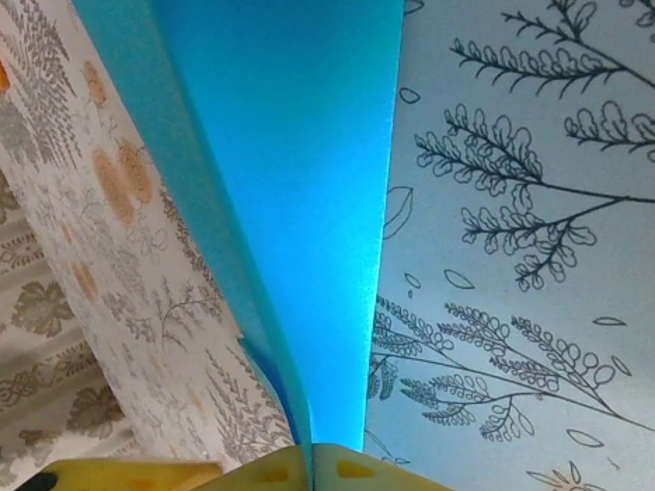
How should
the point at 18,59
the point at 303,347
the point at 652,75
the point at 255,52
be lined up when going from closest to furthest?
the point at 652,75 → the point at 255,52 → the point at 303,347 → the point at 18,59

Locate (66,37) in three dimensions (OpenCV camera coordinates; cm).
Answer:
(-11.1, -8.8, 23.0)

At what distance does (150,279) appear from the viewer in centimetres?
28.4

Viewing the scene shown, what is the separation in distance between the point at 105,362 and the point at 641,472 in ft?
1.738

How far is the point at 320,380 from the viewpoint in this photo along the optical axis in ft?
0.382

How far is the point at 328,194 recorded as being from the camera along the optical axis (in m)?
0.105

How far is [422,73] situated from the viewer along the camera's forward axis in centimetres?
9.6

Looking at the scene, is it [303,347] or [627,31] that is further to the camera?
[303,347]

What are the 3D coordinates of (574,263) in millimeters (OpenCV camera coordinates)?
(39, 3, 89)

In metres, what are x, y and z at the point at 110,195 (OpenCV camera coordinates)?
(-0.112, -0.025, 0.277)

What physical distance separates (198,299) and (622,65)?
19.7 centimetres

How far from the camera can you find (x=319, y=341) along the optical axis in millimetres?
114

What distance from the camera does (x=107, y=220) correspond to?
304 millimetres

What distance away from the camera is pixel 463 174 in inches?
3.88

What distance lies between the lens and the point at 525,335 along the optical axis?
4.04 inches

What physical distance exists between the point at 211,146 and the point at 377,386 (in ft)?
0.281

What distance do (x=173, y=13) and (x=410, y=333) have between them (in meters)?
0.084

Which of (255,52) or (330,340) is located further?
(330,340)

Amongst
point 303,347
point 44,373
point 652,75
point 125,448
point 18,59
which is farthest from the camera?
point 125,448

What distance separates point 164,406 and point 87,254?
0.125 meters

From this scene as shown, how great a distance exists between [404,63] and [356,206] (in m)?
0.028

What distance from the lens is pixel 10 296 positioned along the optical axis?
0.602 metres

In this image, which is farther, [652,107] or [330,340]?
[330,340]
